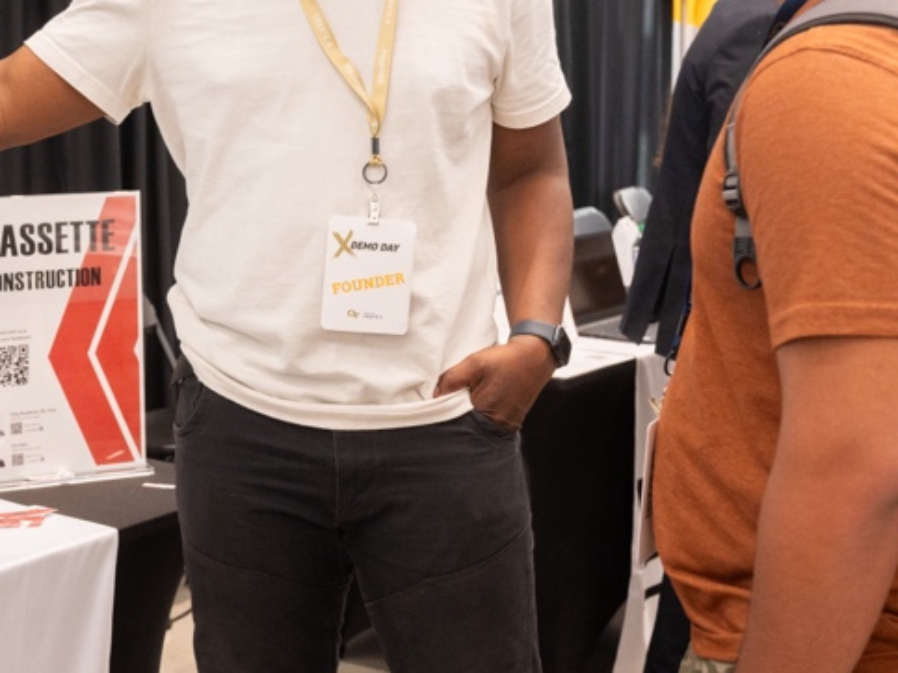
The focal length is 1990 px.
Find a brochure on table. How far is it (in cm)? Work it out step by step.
Position in the image: (52, 339)
Edges: (52, 196), (52, 478)
Span in pixels = 478 - 196 = 282 px
True span ≈ 34.8 cm
Distance from the camera = focal length · true span / span in pixels = 1990 · 34.8 / 282 = 245.6 cm
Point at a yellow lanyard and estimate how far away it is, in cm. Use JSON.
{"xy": [331, 43], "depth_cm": 202.6}
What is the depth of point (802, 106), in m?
1.481
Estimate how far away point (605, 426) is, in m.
3.278
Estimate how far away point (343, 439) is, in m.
1.970
